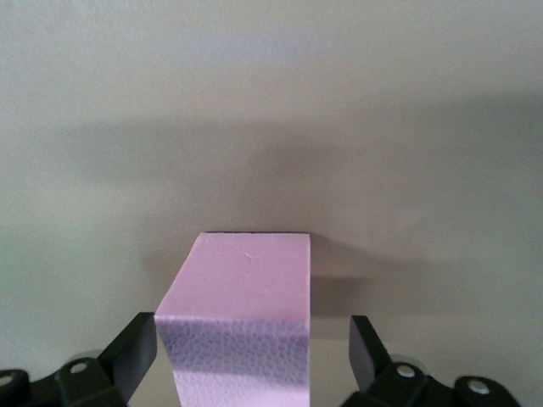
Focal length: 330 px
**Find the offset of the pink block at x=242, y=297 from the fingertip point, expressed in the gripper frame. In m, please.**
0.002 meters left, 0.030 meters up, 0.033 meters back

